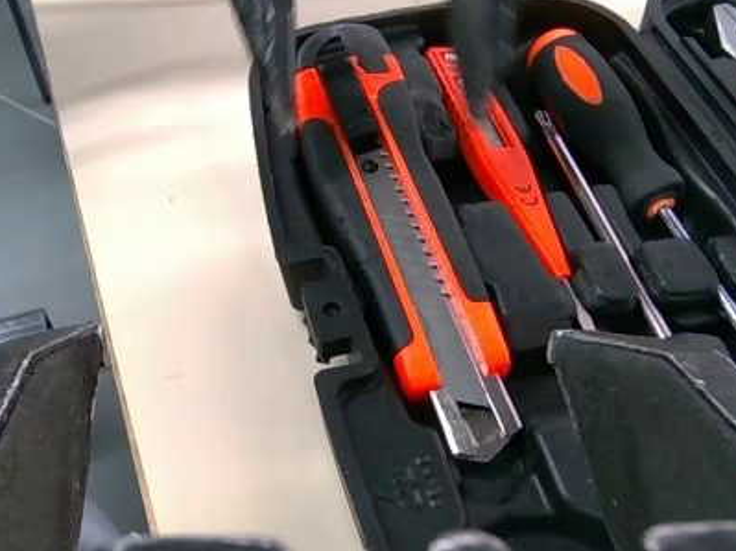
Estimate depth: the surface at (x=355, y=492). Reply in plain English.
The depth at the surface at (x=355, y=492) is 6.4 inches.

Given the surface at (x=441, y=529) and the surface at (x=214, y=400), return the one farther from the camera. Reply in plain English.
Between the surface at (x=441, y=529) and the surface at (x=214, y=400), the more distant from the lens is the surface at (x=214, y=400).

Tell me how far into the scene the surface at (x=664, y=258) sits, measured from the camera. Reply in plain English.
The distance between the lens and the surface at (x=664, y=258) is 8.6 inches.

Roughly how far is the surface at (x=441, y=529) from the surface at (x=214, y=400) in the actual scene? Reply in plain English.
The real-world distance between the surface at (x=441, y=529) and the surface at (x=214, y=400) is approximately 2.9 inches.

Judging by depth only, is the surface at (x=321, y=201) nearer to the viewer than the surface at (x=567, y=345)? Reply YES or NO.
NO

